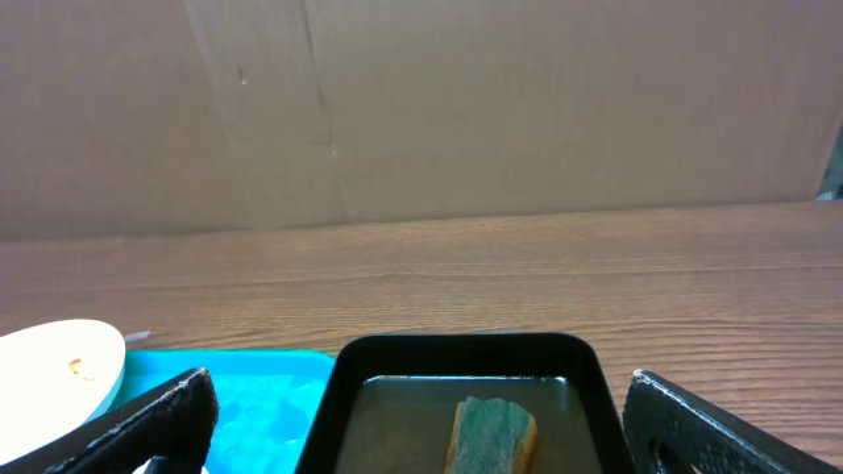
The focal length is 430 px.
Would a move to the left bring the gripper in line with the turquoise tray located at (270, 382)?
yes
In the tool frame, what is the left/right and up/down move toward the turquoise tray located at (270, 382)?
13cm left; 19cm down
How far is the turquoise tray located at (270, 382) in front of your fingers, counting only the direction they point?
approximately 20cm
